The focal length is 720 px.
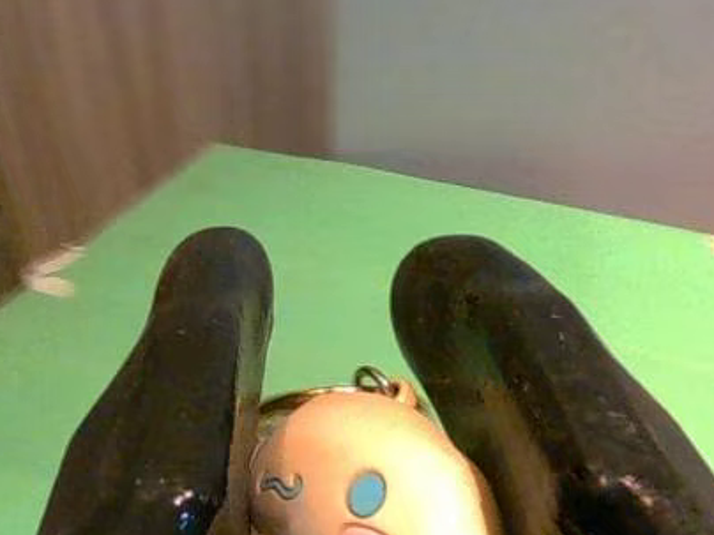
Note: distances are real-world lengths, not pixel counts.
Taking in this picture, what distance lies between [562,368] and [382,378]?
3.6 cm

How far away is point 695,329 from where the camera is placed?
0.438 meters

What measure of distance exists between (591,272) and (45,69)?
67.1cm

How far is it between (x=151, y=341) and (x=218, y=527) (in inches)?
0.80

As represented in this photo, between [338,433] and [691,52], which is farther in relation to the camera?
[691,52]

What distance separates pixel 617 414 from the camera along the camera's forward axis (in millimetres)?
65

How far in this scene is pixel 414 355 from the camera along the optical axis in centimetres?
9.5

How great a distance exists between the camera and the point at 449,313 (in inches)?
3.27

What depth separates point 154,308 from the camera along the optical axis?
0.255ft

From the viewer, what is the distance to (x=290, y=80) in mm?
784

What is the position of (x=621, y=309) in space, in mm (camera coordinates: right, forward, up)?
(160, 453, -25)

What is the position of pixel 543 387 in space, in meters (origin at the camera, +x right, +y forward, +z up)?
(0.017, 0.066, -0.011)

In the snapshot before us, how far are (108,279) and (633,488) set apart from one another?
473 mm

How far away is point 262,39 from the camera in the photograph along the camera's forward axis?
0.760 m

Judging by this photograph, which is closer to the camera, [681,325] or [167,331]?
[167,331]

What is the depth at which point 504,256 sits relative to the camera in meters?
0.089

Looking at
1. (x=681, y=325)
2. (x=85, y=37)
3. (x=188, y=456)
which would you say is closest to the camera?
(x=188, y=456)
